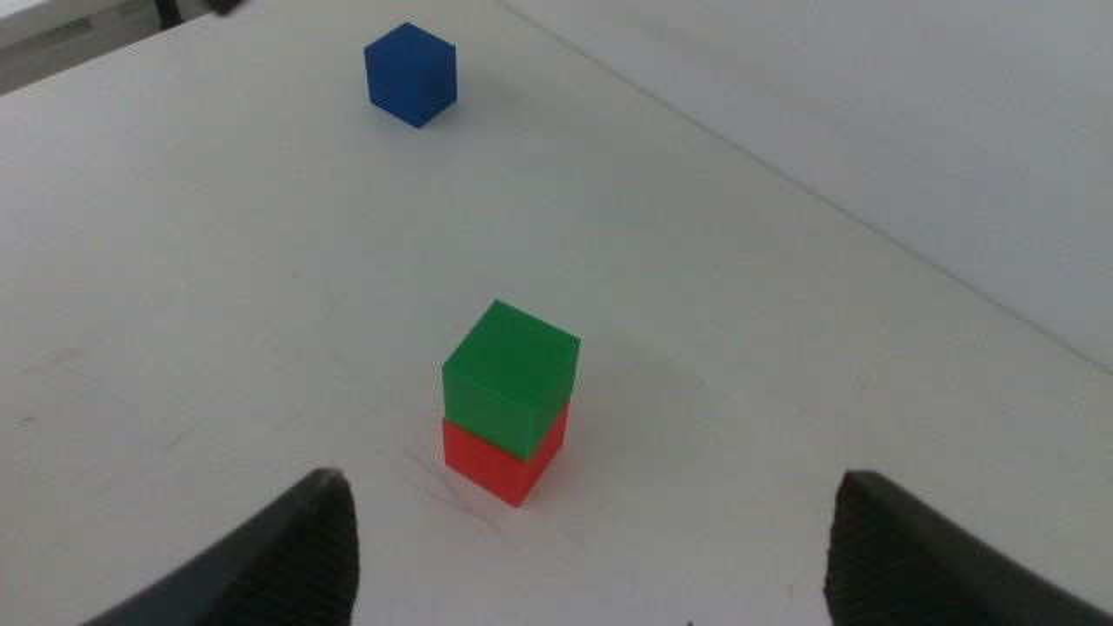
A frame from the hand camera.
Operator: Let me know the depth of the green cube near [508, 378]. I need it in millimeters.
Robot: about 378 mm
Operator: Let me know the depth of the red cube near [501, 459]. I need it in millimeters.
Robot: about 412 mm
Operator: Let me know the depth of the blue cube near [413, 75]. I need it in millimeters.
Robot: about 591 mm
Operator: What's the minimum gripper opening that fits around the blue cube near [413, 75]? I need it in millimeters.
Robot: about 79 mm
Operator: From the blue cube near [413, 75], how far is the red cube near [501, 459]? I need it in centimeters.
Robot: about 32.1 cm
